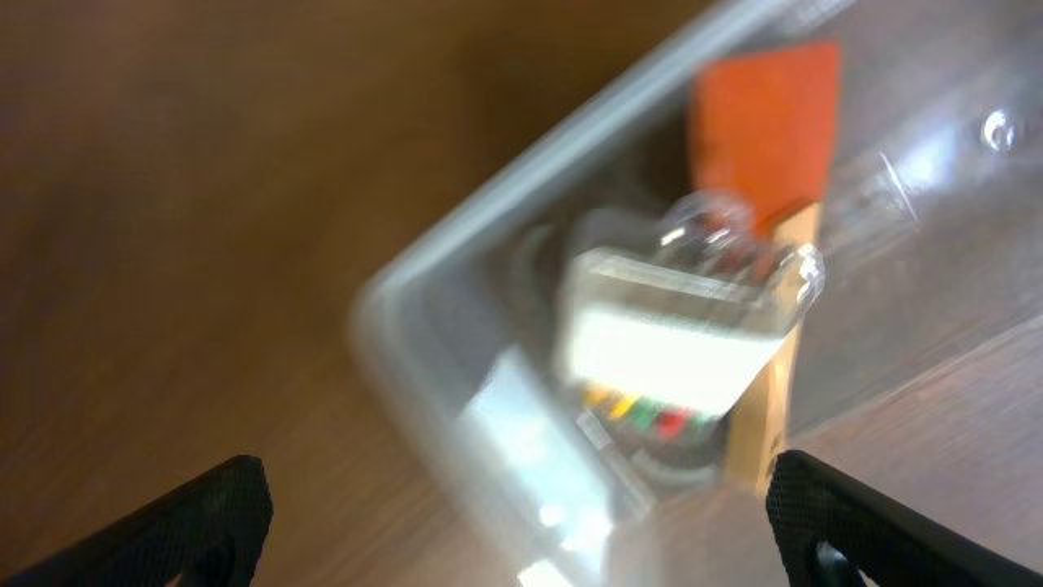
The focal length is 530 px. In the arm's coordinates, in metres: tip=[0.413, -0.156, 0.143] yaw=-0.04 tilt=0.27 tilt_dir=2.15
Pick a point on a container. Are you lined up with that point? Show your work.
Container: at (932, 220)
Where the gripper would land: (560, 337)
Gap right in the picture ~ 0.144 m
Gap up in the picture ~ 0.038 m
Picture right, in the arm's axes = (cos(yaw), sin(yaw)) = (cos(-0.04), sin(-0.04)) = (0.999, -0.040)
Picture up, in the arm's axes = (-sin(yaw), cos(yaw)) = (0.040, 0.999)
Move = gap right * picture right + gap up * picture up = 0.144 * (0.999, -0.040) + 0.038 * (0.040, 0.999) = (0.145, 0.032) m
Goal = tip + move = (0.413, -0.156) + (0.145, 0.032) = (0.558, -0.124) m
Distance to move = sqrt(0.145**2 + 0.032**2) = 0.148 m
Lined up (within 0.02 m)? 0.148 >= 0.02, so no
